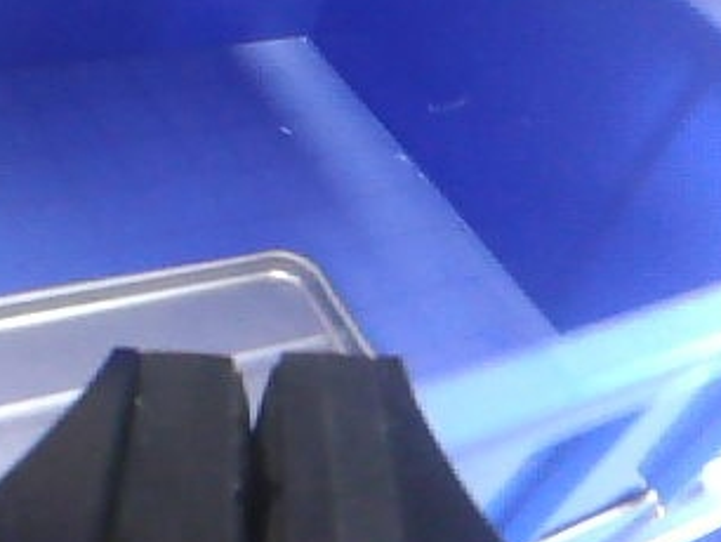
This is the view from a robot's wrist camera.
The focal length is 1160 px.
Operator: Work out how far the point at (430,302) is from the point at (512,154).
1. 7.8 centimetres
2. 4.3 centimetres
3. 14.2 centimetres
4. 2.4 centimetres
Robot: 1
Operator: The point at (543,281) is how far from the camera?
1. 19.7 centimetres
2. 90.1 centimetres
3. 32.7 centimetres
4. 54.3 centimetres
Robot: 4
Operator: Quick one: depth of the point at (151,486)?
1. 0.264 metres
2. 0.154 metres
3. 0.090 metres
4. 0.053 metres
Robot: 3
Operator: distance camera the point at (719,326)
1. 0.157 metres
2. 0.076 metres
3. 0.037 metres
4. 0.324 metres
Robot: 4
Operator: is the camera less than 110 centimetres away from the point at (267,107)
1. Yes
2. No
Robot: 1
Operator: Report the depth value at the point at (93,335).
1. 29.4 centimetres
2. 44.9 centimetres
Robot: 2
